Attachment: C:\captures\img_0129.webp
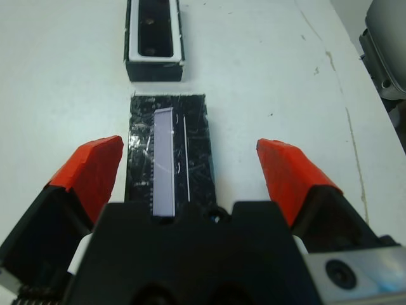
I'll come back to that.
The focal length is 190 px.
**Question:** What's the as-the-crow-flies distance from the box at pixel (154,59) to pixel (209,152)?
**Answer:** Close to 9.3 cm.

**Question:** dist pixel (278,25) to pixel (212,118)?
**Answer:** roughly 14.9 cm

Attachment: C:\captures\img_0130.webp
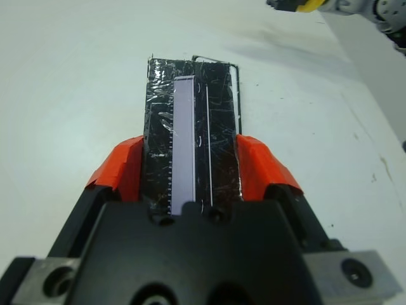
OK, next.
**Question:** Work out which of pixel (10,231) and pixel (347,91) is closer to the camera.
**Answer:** Pixel (10,231), it seems.

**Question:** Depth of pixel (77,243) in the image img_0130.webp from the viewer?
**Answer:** 6.0 cm from the camera.

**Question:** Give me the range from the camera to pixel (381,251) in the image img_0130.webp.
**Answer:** That's 13.3 cm.

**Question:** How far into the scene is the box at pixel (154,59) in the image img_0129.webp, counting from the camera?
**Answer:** I'd estimate 16.1 cm.

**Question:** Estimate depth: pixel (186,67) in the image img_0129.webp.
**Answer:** Its depth is about 19.0 cm.

